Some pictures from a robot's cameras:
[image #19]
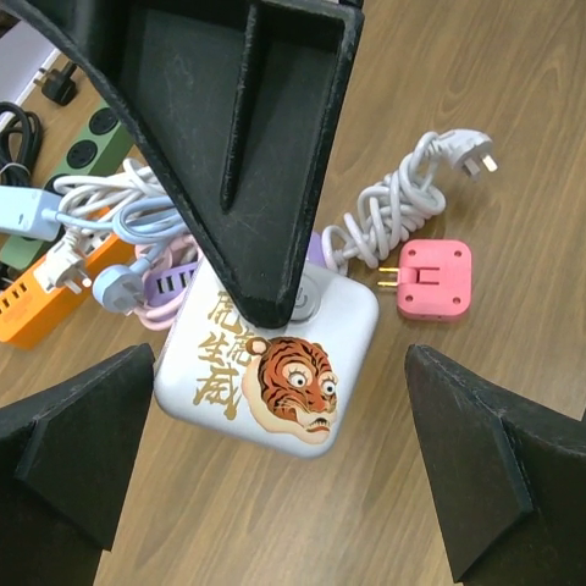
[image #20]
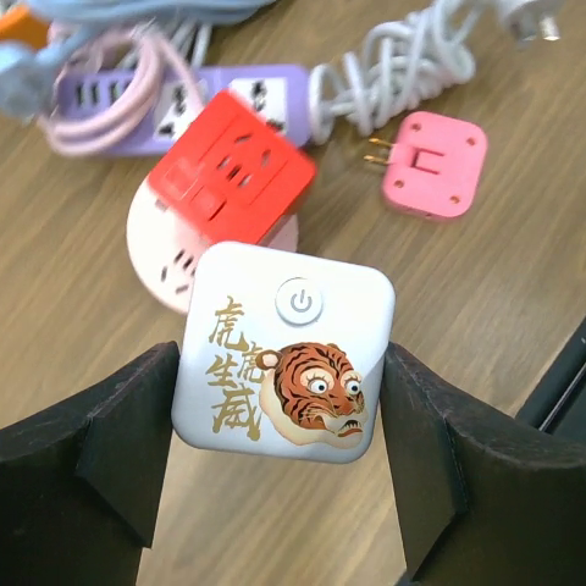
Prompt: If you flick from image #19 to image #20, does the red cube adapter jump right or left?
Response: Left.

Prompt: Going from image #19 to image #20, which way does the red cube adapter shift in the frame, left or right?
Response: Left.

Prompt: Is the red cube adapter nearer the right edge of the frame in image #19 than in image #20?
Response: Yes.

